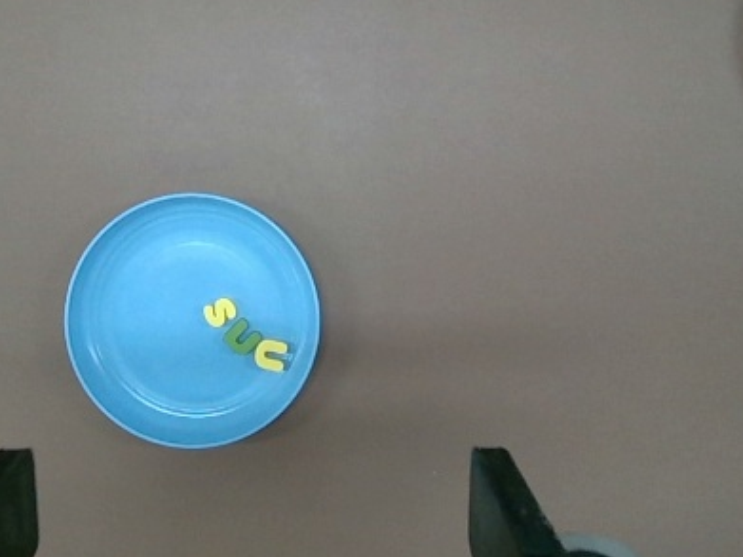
The approach depth from the fingertips to the blue plate at (145, 329) is about 41.6cm.
In the left-right direction, the blue plate at (145, 329) is displaced from the claw by 11.5cm to the left.
